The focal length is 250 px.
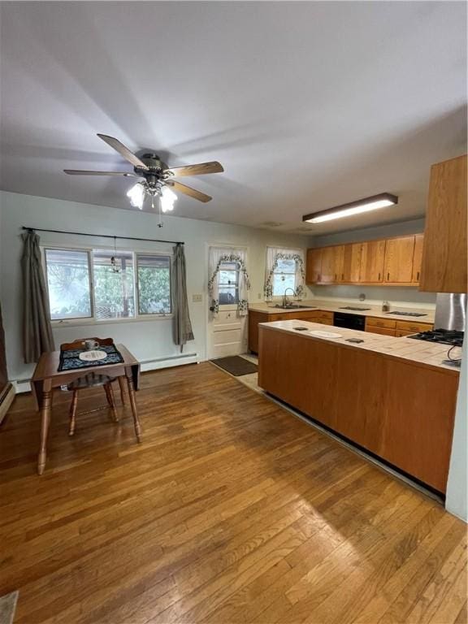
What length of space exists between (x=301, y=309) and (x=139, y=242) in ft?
9.83

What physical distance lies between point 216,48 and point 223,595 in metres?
2.46

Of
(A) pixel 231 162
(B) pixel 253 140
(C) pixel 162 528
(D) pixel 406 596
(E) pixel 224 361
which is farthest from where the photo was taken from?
(E) pixel 224 361

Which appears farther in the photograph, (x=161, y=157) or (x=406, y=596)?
(x=161, y=157)

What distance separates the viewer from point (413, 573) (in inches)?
49.8

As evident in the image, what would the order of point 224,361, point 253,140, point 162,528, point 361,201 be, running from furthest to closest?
1. point 224,361
2. point 361,201
3. point 253,140
4. point 162,528

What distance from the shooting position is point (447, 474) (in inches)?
64.7

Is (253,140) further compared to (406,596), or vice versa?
(253,140)

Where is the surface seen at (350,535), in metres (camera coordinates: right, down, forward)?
(0.67, 1.29, 1.46)

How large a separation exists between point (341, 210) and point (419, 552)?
3314mm

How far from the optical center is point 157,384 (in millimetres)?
3533

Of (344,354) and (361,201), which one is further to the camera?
(361,201)

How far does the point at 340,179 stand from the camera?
2.48 metres

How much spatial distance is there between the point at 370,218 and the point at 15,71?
4.29 m

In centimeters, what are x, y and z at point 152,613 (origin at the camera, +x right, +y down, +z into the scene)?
(-36, 132, 111)

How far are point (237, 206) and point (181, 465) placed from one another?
3.03m

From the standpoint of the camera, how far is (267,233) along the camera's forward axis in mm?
4992

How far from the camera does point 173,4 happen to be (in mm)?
925

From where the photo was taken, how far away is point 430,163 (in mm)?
2141

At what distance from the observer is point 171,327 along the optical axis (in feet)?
13.7

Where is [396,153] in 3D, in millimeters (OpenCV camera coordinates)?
(1277, -1239, 1984)

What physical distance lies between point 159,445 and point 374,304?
4.38 m

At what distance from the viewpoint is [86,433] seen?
95.3 inches
